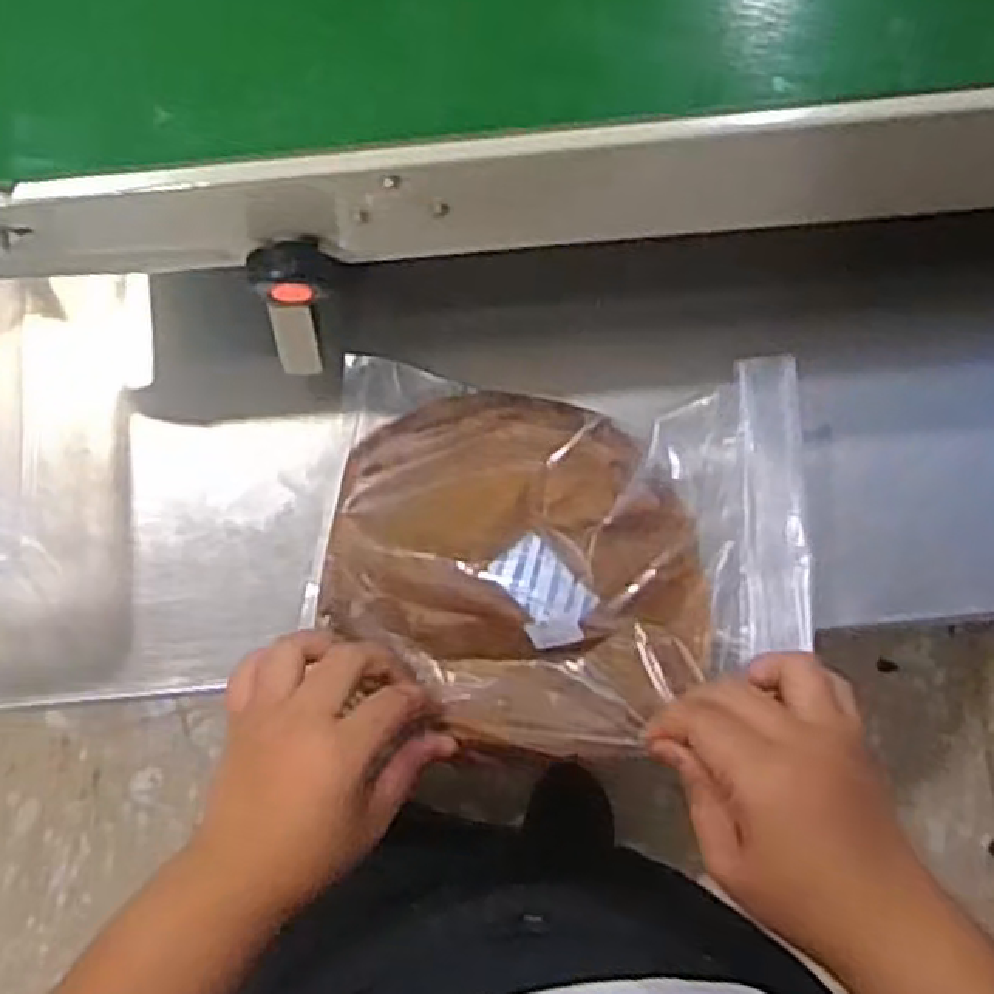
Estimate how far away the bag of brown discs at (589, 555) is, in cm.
49.4
